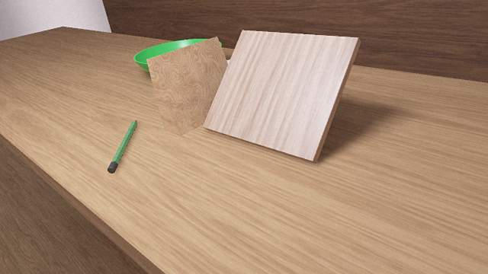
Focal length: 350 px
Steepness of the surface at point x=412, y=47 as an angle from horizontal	90°
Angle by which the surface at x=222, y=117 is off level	46°
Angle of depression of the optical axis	29°
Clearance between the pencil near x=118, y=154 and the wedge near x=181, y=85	0.041 meters
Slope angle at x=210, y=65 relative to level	68°
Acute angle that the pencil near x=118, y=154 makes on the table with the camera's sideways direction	87°
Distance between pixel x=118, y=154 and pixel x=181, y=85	0.127 meters
